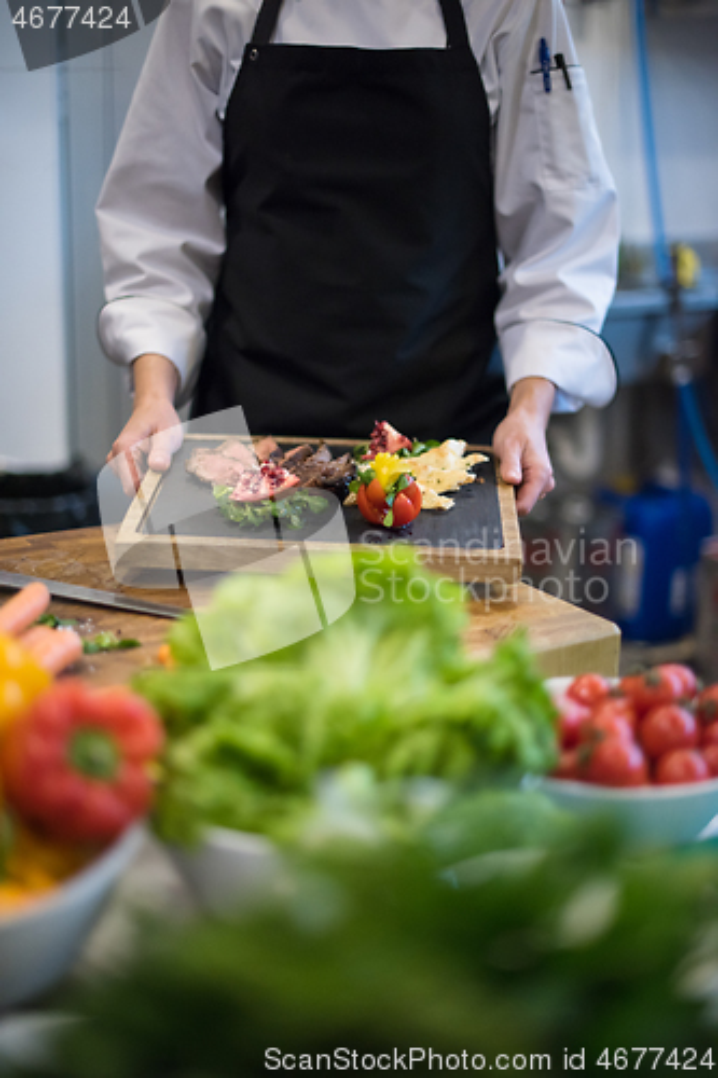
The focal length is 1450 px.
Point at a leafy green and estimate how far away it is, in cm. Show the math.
Position in the image: (339, 695)
Endpoints: (167, 725), (533, 665)
Size in the image = sqrt((533 - 167)^2 + (725 - 665)^2) = 371 px
True size: about 21.1 cm
Distance from the camera = focal length * true size / size in the image = 1450 * 21.1 / 371 = 82.5 cm
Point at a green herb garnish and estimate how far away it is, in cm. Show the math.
Position in the image: (270, 507)
Endpoints: (218, 505), (324, 507)
Size in the image = sqrt((324 - 218)^2 + (507 - 505)^2) = 106 px
True size: about 10.4 cm
Distance from the camera = focal length * true size / size in the image = 1450 * 10.4 / 106 = 142.3 cm
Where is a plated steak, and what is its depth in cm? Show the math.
Position in the image: (266, 458)
Endpoints: (186, 464), (354, 471)
Size in the image = sqrt((354 - 186)^2 + (471 - 464)^2) = 168 px
True size: about 17.7 cm
Distance from the camera = focal length * true size / size in the image = 1450 * 17.7 / 168 = 152.8 cm
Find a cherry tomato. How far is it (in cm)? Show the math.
Position in the image: (615, 764)
Endpoints: (578, 759), (647, 768)
Size in the image = sqrt((647 - 578)^2 + (768 - 759)^2) = 70 px
True size: about 4.2 cm
Distance from the camera = focal length * true size / size in the image = 1450 * 4.2 / 70 = 87.0 cm
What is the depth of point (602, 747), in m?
0.881
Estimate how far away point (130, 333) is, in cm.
172.2
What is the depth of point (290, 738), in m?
0.809
